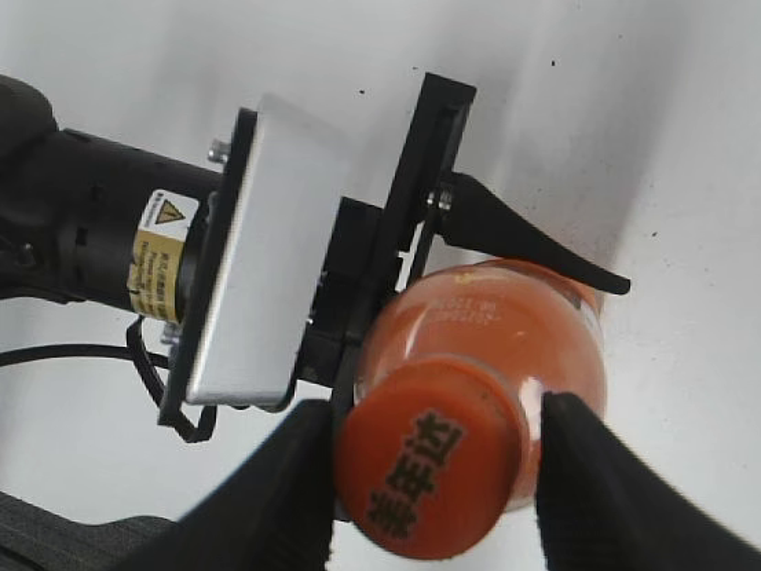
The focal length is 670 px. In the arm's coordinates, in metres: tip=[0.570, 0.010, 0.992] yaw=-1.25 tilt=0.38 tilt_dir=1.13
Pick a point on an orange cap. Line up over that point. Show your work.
Orange cap: at (430, 447)
Going straight down, the gripper lands at: (437, 447)
Gap right in the picture ≈ 0.003 m
Gap up in the picture ≈ 0.007 m
Picture right, in the arm's axes = (cos(yaw), sin(yaw)) = (cos(-1.25), sin(-1.25)) = (0.315, -0.949)
Picture up, in the arm's axes = (-sin(yaw), cos(yaw)) = (0.949, 0.315)
Move = gap right · picture right + gap up · picture up = 0.003 · (0.315, -0.949) + 0.007 · (0.949, 0.315) = (0.008, -0.001) m
New position = tip + move = (0.570, 0.010) + (0.008, -0.001) = (0.578, 0.009) m
Length of the move = √(0.008² + (-0.001)²) = 0.008 m
Lined up before moving (within 0.02 m)? 0.008 < 0.02, so yes
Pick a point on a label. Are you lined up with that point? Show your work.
Label: at (169, 212)
Going straight down, the gripper lands at: (437, 447)
Gap right in the picture ≈ -0.107 m
Gap up in the picture ≈ 0.039 m
Picture right, in the arm's axes = (cos(yaw), sin(yaw)) = (cos(-1.25), sin(-1.25)) = (0.315, -0.949)
Picture up, in the arm's axes = (-sin(yaw), cos(yaw)) = (0.949, 0.315)
Move = gap right · picture right + gap up · picture up = -0.107 · (0.315, -0.949) + 0.039 · (0.949, 0.315) = (0.003, 0.114) m
New position = tip + move = (0.570, 0.010) + (0.003, 0.114) = (0.573, 0.124) m
Length of the move = √(0.003² + 0.114²) = 0.114 m
Lined up (within 0.02 m)? 0.114 ≥ 0.02, so no
